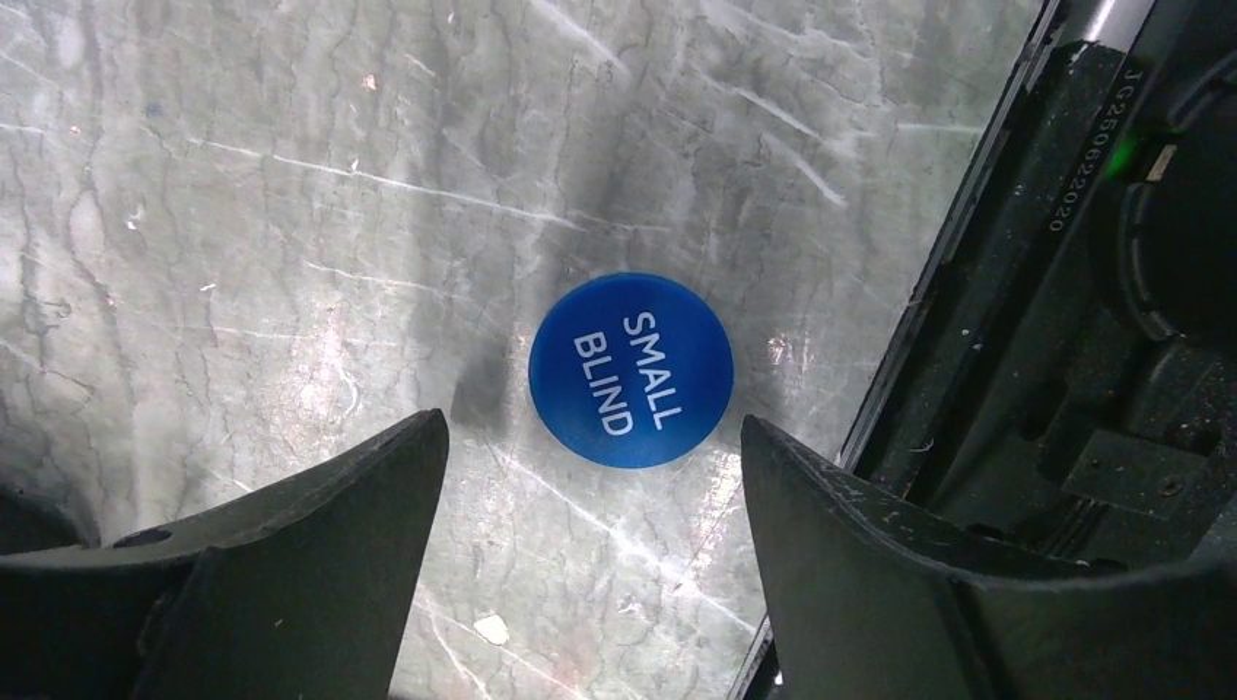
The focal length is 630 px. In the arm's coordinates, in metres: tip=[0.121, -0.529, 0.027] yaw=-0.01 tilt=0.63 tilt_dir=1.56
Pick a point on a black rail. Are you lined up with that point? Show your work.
Black rail: pixel (1020, 293)
Where the gripper would land if lowered straight down: (591, 422)
Offset right in the image ~ 0.098 m
Offset up in the image ~ 0.033 m
Image right, in the arm's axes = (cos(yaw), sin(yaw)) = (cos(-0.01), sin(-0.01)) = (1.000, -0.010)
Image up, in the arm's axes = (-sin(yaw), cos(yaw)) = (0.010, 1.000)
Move = offset right * image right + offset up * image up = 0.098 * (1.000, -0.010) + 0.033 * (0.010, 1.000) = (0.098, 0.032) m
Target = tip + move = (0.121, -0.529) + (0.098, 0.032) = (0.219, -0.497) m
Distance to move = sqrt(0.098**2 + 0.032**2) = 0.103 m
Lined up (within 0.02 m)? 0.103 >= 0.02, so no
